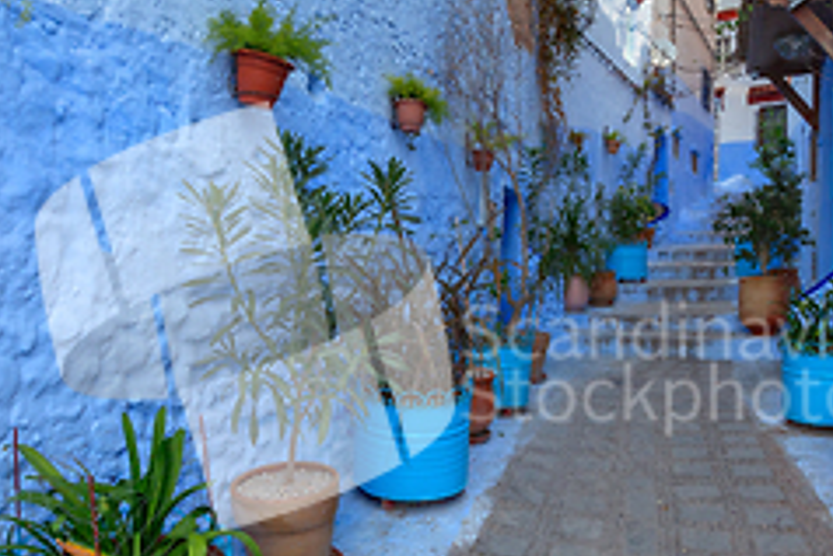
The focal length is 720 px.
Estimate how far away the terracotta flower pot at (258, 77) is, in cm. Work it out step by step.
Edges: (233, 67), (293, 67)
True size ≈ 24.9 cm
Size in the image = 293 - 233 = 60 px
Depth = focal length * true size / size in the image = 720 * 24.9 / 60 = 298.8 cm
